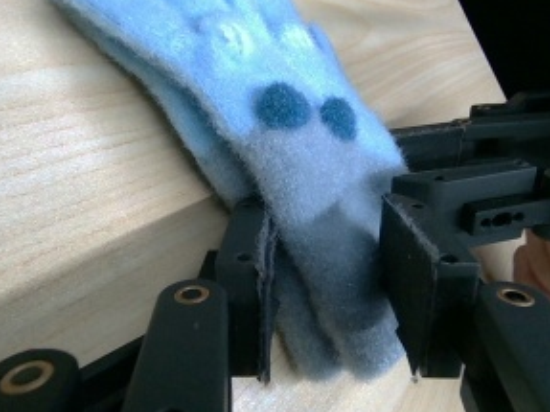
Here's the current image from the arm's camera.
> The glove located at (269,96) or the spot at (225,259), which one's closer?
The spot at (225,259) is closest.
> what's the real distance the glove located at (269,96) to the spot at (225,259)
It's about 4.3 centimetres.
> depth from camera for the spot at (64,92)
9.0 centimetres from the camera.
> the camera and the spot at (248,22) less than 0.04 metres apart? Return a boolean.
false
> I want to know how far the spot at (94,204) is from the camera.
8.7 centimetres, roughly.
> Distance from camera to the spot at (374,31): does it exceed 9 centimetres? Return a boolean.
true
